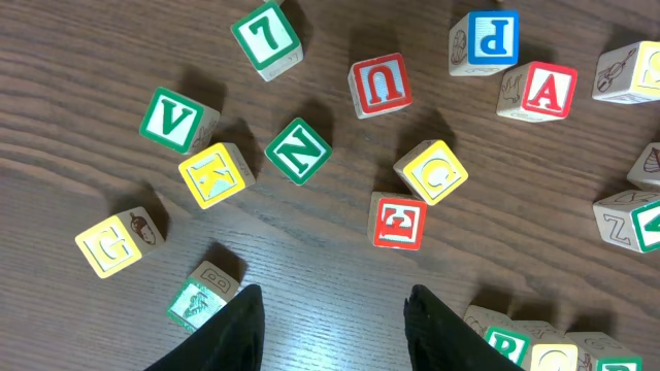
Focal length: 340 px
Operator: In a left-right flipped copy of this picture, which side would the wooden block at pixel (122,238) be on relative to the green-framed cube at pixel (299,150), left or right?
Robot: right
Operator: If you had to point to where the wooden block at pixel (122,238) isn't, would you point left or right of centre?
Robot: right
